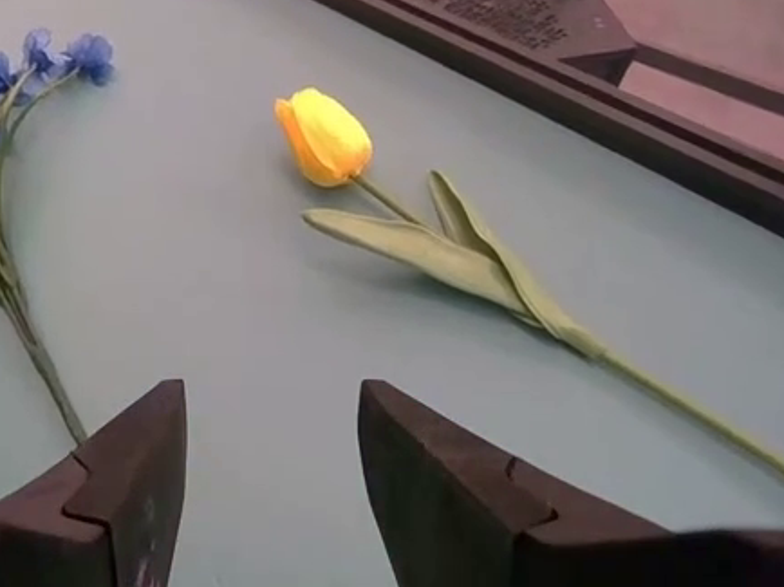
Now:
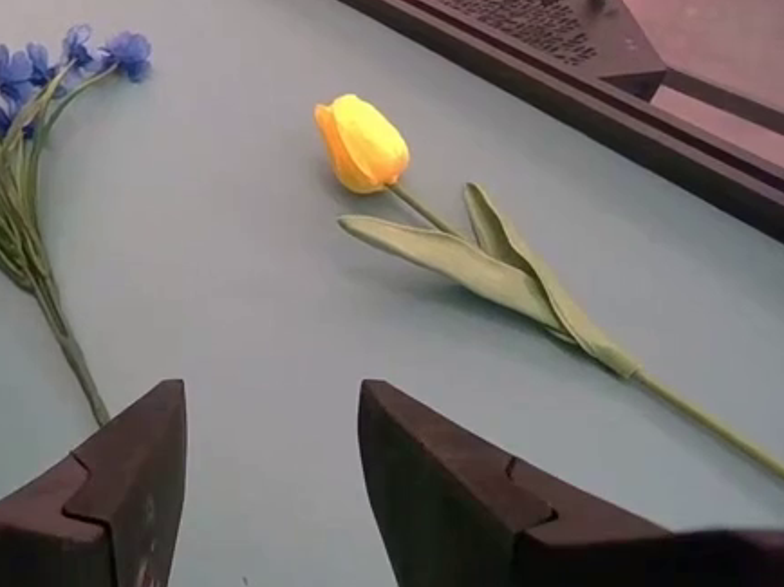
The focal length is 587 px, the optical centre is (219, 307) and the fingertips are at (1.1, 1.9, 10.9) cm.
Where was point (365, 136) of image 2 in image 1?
[327, 129]
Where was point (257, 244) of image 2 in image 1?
[224, 243]
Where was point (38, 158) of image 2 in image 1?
[2, 166]
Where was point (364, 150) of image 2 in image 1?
[326, 144]
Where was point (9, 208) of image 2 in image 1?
out of view
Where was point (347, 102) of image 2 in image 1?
[308, 95]
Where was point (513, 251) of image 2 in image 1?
[479, 238]
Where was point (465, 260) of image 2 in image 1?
[430, 250]
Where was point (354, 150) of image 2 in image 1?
[316, 144]
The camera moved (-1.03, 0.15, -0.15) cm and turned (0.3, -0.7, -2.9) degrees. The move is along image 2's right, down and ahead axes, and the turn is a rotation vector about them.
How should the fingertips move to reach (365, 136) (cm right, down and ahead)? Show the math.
Match in image 1: (327, 129)
Lens distortion: small
Without the rotation = (327, 129) rotated by (-0.3, 0.7, 2.9) degrees = (343, 138)
Disparity in x = 343 - 365 = -22 px
Pixels from centre = 343 - 219 = 124 px
Depth = (focal length * move right - pixels from centre * move ahead) / disparity = (587 * (-1.03) - 124 * (-0.15)) / (-22) = (-604.61 - (-18.6)) / (-22) = -586.01 / (-22) = 26.6 cm
Right of the camera = (x - centre x) * depth / focal length = (365 - 219) * 26.6 / 587 = 6.6 cm
Down from the camera = (y - centre y) * depth / focal length = (136 - 307) * 26.6 / 587 = -7.7 cm
From the fingertips = (right, down, depth) - fingertips = (6.6, -7.7, 26.6) - (1.1, 1.9, 10.9) = (5.5, -9.6, 15.7) cm
Would the fingertips close on that exact spot? no
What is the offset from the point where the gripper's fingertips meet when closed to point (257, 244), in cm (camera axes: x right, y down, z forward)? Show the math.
Match in image 1: (224, 243)
Lens distortion: small
Without the rotation = (224, 243) rotated by (-0.3, 0.7, 2.9) degrees = (234, 247)
Disparity in x = 234 - 257 = -23 px
Pixels from centre = 234 - 219 = 15 px
Depth = (focal length * move right - pixels from centre * move ahead) / disparity = (587 * (-1.03) - 15 * (-0.15)) / (-23) = (-604.61 - (-2.25)) / (-23) = -602.36 / (-23) = 26.2 cm
Right of the camera = (x - centre x) * depth / focal length = (257 - 219) * 26.2 / 587 = 1.7 cm
Down from the camera = (y - centre y) * depth / focal length = (244 - 307) * 26.2 / 587 = -2.8 cm
From the fingertips = (right, down, depth) - fingertips = (1.7, -2.8, 26.2) - (1.1, 1.9, 10.9) = (0.6, -4.7, 15.3) cm
Would the fingertips close on that exact spot? no
